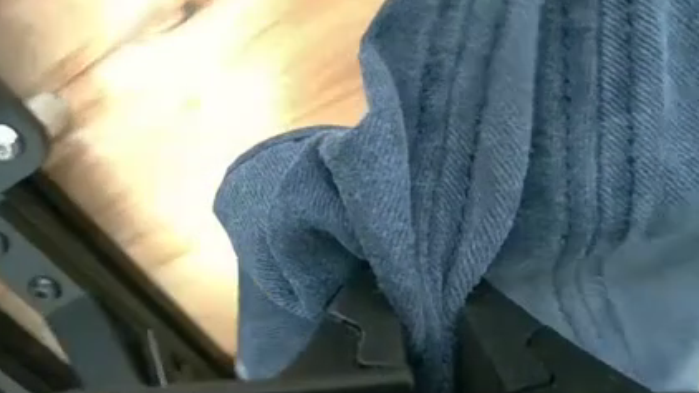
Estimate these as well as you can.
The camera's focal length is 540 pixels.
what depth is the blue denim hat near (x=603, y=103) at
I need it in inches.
The camera is 3.9 inches from the blue denim hat near (x=603, y=103).
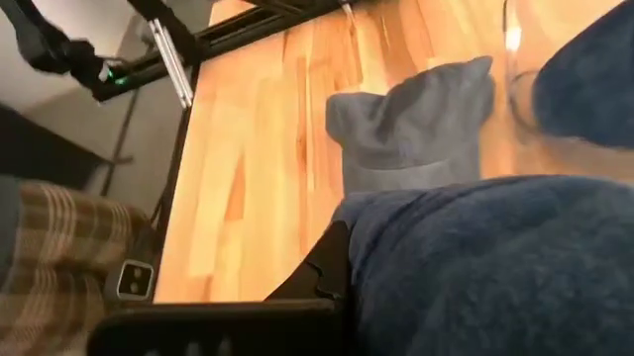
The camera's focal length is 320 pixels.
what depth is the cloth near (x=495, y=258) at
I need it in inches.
The camera is 2.2 inches from the cloth near (x=495, y=258).
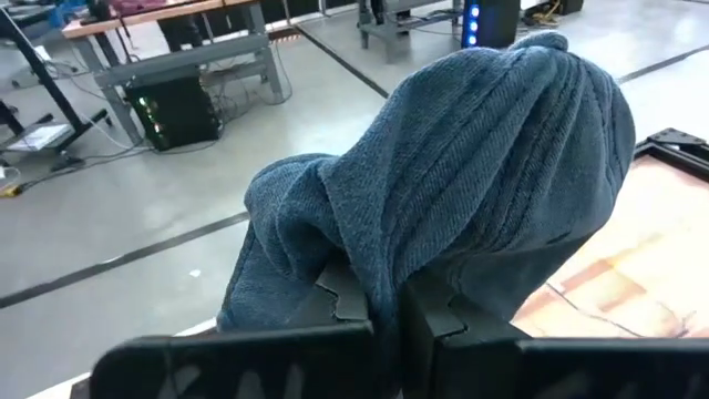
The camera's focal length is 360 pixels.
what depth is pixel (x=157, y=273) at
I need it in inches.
The camera is 65.4 inches from pixel (x=157, y=273).
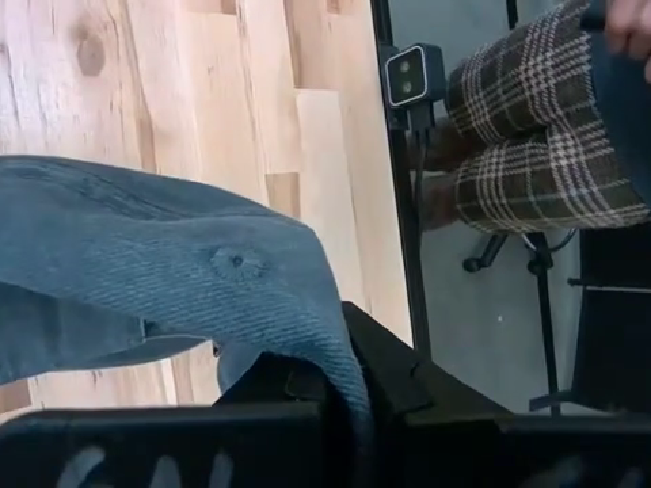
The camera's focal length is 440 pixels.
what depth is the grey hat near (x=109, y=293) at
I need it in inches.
The camera is 2.8 inches from the grey hat near (x=109, y=293).
